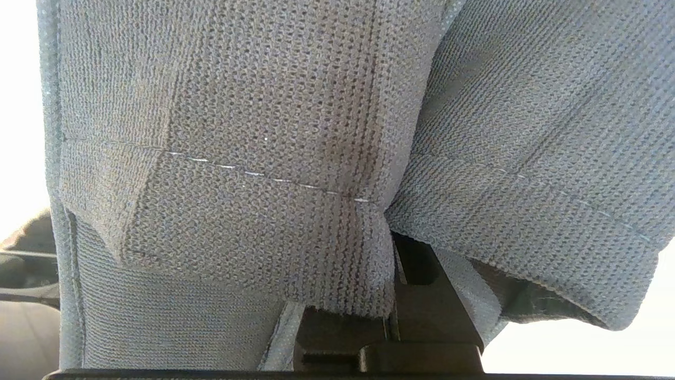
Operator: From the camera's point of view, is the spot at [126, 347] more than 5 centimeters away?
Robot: Yes
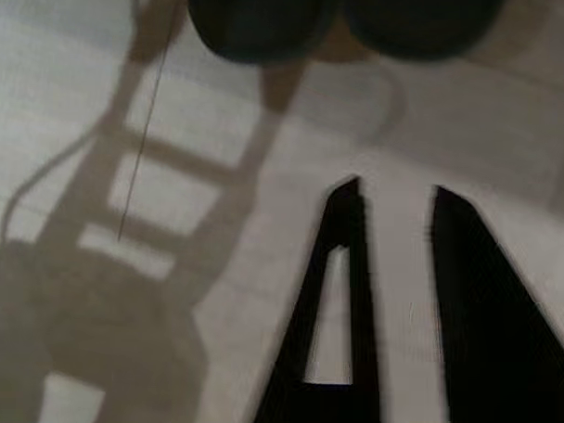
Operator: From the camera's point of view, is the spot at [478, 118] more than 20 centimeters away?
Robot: Yes
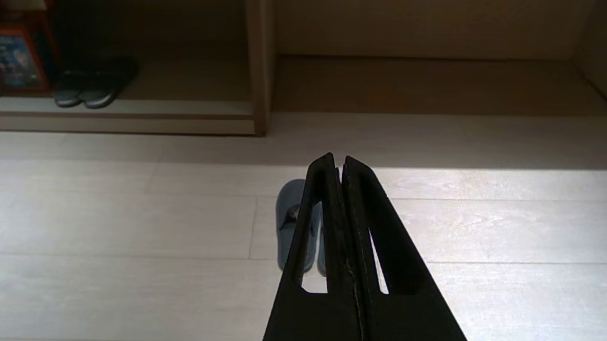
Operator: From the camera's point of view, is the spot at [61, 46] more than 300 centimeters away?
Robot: No
